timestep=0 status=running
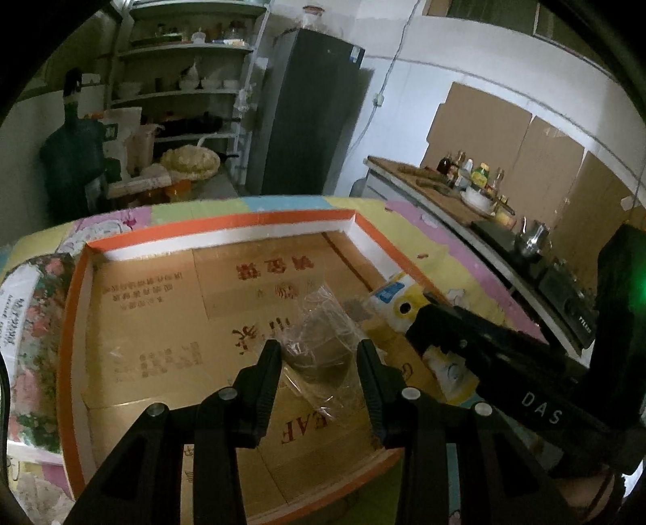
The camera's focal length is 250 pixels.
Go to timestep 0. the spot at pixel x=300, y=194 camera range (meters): 2.0
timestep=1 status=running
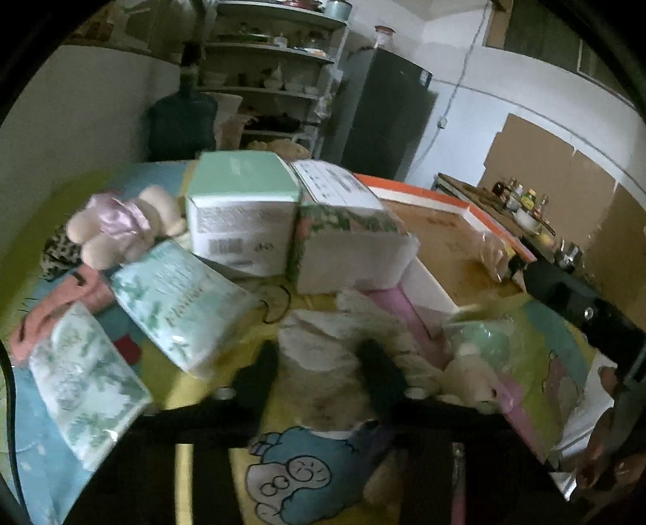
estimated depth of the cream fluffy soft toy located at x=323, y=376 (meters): 0.1
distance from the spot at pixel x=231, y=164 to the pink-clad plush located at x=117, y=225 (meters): 0.1
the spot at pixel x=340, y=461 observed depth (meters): 0.1
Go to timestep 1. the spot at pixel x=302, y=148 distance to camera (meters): 1.1
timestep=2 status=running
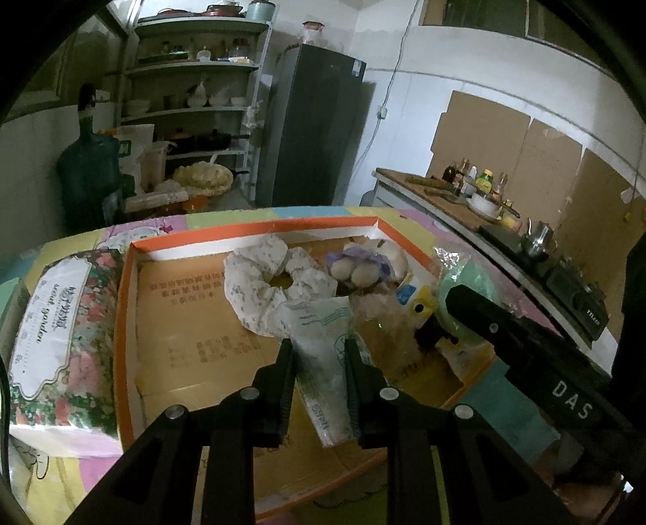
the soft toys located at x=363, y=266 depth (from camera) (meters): 0.2
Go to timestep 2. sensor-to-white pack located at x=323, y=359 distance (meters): 0.1
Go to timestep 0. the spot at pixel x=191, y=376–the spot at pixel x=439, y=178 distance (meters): 1.3
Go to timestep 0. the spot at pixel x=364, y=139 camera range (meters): 1.7
